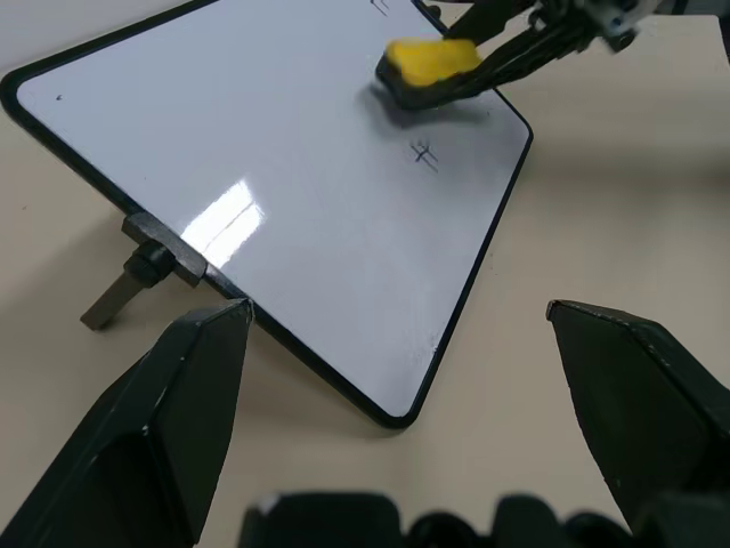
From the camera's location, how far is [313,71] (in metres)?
0.226

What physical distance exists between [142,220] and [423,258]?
0.130m

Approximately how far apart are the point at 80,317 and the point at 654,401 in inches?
9.29

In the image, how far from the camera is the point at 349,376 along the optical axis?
0.587 ft

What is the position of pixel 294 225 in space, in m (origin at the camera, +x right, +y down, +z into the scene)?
(-0.029, -0.021, 0.188)

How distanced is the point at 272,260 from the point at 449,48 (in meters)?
0.162

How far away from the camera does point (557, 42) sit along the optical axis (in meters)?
0.234

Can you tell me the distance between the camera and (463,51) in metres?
0.250

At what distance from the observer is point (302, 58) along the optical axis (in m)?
0.225

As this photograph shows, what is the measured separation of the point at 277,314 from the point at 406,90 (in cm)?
14.2

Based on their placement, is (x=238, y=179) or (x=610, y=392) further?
(x=238, y=179)

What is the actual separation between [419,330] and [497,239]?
0.098 meters

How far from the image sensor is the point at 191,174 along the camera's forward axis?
16.8 centimetres

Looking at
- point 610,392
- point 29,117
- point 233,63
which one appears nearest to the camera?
point 610,392

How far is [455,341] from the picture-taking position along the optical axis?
0.221m

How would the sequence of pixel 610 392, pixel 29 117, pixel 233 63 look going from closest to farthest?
pixel 610 392, pixel 29 117, pixel 233 63

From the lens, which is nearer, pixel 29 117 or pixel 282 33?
pixel 29 117

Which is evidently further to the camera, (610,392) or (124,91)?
(124,91)

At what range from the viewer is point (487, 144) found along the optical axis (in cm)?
29.0

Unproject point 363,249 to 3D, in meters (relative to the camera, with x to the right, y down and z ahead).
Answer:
(-0.001, -0.012, 0.208)

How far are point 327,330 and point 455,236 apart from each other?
0.101 metres

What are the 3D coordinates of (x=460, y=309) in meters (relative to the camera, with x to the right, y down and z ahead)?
(0.048, 0.017, 0.227)

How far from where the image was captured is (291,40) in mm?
225
